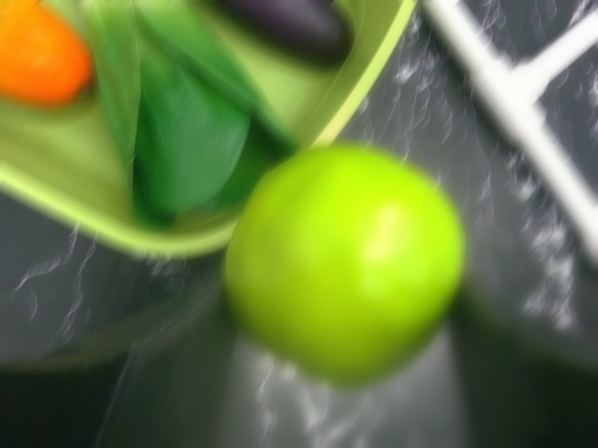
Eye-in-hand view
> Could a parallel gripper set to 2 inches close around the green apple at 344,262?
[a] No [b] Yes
a
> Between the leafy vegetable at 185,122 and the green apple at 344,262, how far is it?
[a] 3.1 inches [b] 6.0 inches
b
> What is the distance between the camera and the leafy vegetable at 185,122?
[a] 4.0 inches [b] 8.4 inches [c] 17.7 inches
b
